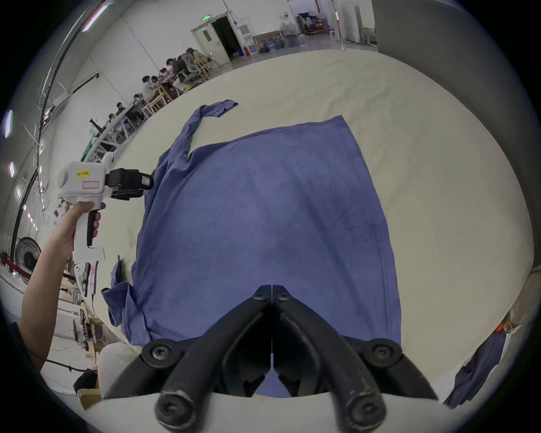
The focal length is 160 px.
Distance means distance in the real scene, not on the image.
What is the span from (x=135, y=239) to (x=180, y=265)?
191 mm

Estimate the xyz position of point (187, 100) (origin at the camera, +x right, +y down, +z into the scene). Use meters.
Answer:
(-0.477, -0.665, 0.680)

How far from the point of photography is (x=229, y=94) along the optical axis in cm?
48.8

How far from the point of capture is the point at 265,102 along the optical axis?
1.202ft

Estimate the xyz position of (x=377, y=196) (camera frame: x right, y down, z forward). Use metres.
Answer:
(0.142, -0.027, 0.181)

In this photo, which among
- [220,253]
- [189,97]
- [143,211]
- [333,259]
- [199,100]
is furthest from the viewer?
[189,97]

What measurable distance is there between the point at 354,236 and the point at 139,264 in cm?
36.8

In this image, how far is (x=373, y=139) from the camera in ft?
0.724

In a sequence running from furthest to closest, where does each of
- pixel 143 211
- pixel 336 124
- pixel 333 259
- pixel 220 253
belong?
pixel 143 211 → pixel 336 124 → pixel 220 253 → pixel 333 259

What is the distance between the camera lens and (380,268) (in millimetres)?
147

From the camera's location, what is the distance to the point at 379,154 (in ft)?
0.674

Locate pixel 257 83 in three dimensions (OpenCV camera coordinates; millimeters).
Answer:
(-51, -498, 466)

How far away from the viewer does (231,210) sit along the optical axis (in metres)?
0.236

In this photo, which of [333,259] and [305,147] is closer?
[333,259]

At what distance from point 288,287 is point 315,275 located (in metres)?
0.033

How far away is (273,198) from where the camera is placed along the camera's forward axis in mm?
224

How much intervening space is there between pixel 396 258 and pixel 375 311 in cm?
6.5

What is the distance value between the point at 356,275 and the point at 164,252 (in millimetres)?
293

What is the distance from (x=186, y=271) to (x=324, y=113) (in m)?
0.389

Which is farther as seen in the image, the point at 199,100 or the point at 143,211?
the point at 199,100

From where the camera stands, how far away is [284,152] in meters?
0.256

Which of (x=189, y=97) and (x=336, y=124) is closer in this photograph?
(x=336, y=124)

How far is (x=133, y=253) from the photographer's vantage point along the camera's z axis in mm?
273
